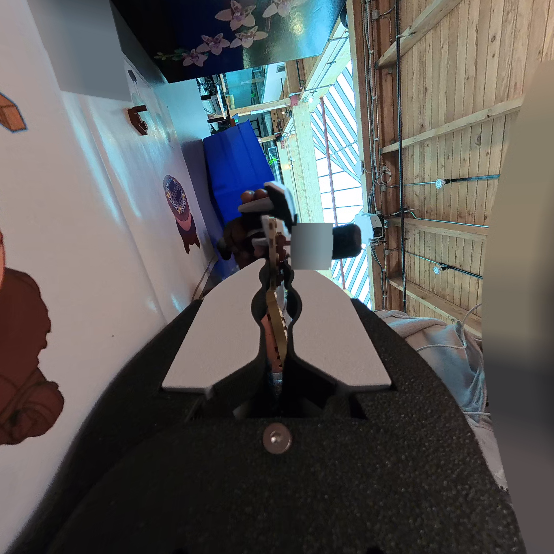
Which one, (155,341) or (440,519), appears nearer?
(440,519)

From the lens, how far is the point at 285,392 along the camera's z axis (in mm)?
101

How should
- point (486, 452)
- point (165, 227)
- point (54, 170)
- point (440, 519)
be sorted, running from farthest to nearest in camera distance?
point (486, 452), point (165, 227), point (54, 170), point (440, 519)

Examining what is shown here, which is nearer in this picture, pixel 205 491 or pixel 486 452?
pixel 205 491

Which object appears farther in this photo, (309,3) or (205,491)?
(309,3)

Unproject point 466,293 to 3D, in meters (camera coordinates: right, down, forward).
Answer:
(2.690, 0.231, 3.296)

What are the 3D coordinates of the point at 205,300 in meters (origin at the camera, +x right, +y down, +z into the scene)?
(-0.029, 0.010, 0.095)

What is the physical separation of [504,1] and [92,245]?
155.93 inches

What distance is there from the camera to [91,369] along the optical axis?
0.067 m

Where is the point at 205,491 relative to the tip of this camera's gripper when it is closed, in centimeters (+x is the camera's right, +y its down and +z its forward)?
(-1.3, 4.8, -10.1)

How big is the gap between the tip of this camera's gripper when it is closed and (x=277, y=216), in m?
0.126

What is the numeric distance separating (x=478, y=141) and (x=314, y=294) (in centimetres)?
379.1

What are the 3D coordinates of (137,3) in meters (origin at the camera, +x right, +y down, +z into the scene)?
(-0.102, -0.201, 0.170)

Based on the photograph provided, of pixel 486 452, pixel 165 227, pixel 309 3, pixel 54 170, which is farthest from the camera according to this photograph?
pixel 486 452

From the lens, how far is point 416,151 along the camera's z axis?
142.50 inches

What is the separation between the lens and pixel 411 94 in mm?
3462

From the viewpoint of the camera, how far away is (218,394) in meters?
0.064

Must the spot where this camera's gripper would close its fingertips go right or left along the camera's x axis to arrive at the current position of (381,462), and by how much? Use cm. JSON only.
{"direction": "right", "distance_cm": 2.0}

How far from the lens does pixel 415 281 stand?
427.2 centimetres

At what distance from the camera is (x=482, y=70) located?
2479 millimetres

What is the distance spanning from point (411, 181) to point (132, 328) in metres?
4.690

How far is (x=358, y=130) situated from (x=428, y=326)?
4709 millimetres

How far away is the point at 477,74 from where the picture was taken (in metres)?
2.534

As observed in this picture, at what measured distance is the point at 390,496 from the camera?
0.042 metres

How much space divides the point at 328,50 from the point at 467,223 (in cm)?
414.7

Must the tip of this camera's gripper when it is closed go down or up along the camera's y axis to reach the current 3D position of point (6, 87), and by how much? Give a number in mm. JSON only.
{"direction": "up", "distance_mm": 36}

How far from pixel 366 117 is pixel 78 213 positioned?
4.977 metres
